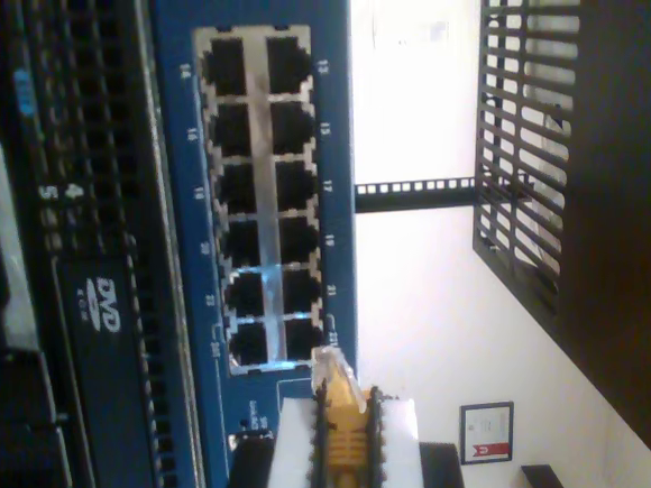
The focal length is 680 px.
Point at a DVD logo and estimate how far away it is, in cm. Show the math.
Position in the image: (101, 307)
Edge pixels: (98, 277), (106, 329)
Size in the image = sqrt((106 - 98)^2 + (329 - 277)^2) = 53 px
Real size: about 1.3 cm
Distance = focal length * real size / size in the image = 680 * 1.3 / 53 = 16.7 cm
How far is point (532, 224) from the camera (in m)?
0.476
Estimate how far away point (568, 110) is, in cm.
40.4
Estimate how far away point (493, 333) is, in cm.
377.8
